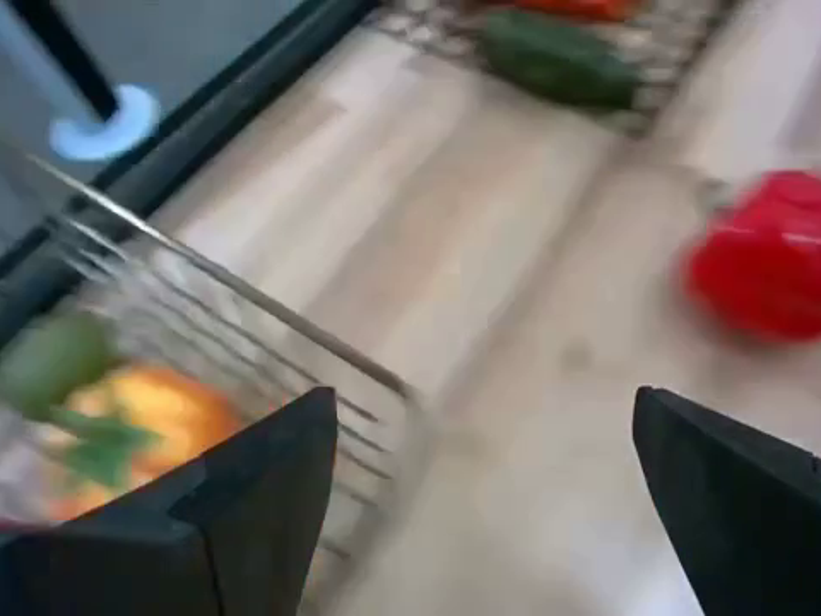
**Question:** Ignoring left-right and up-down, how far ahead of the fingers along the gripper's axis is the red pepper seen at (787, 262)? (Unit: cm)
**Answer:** 14.3 cm.

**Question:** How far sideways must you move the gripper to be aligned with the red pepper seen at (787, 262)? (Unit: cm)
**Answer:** 14.6 cm right.

